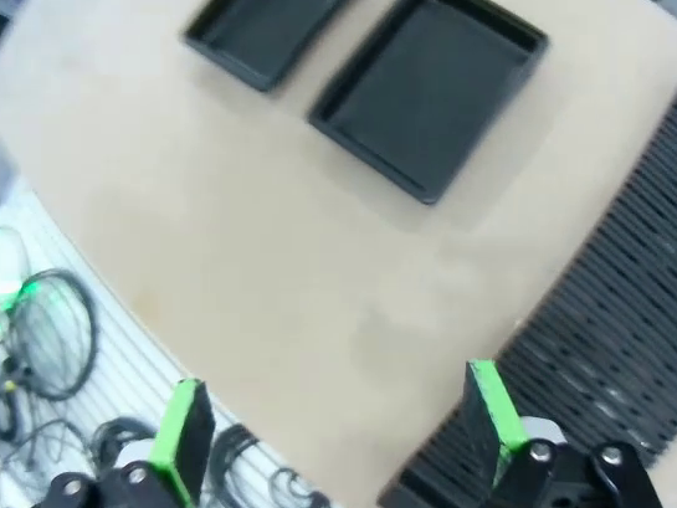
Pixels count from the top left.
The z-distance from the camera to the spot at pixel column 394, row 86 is 15.5 inches.
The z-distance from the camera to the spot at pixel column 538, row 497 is 3.1 inches.
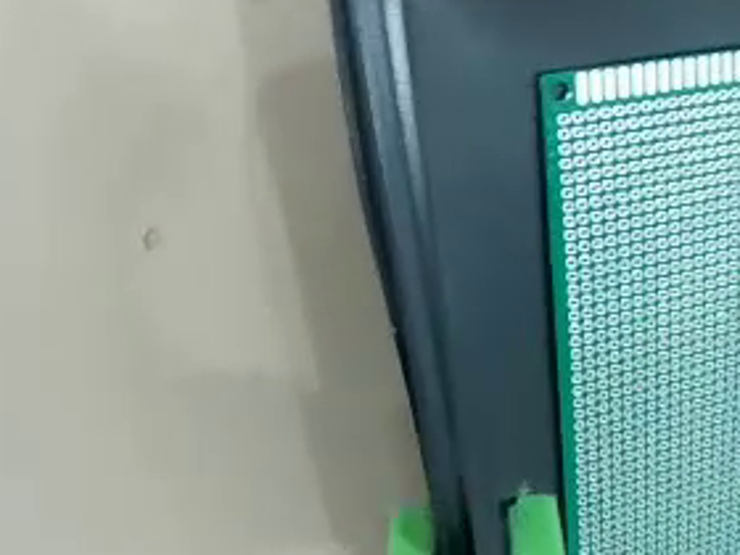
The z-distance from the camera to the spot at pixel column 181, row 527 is 6.5 inches.
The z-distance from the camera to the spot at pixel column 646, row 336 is 6.4 inches.
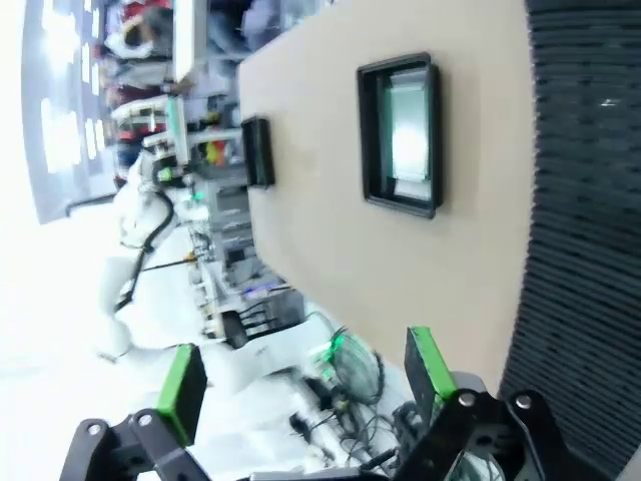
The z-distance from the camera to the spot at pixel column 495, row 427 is 3.4 inches.
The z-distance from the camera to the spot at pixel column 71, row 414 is 110.1 inches.
